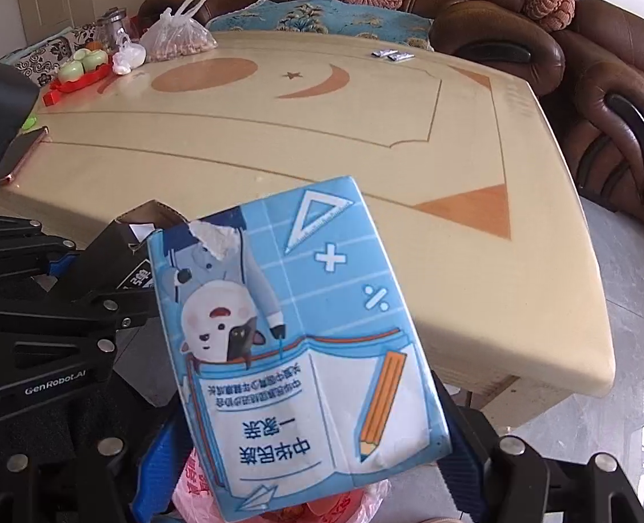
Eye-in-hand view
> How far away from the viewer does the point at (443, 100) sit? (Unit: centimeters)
50.8 cm from the camera.
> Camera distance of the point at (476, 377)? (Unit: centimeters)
It's 29.4 cm away.
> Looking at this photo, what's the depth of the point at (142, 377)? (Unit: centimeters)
It's roughly 66.5 cm from the lens.
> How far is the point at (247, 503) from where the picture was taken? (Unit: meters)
The camera is 0.067 m from the point at (247, 503).
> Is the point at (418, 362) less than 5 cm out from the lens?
No
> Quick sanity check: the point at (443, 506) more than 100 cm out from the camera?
No
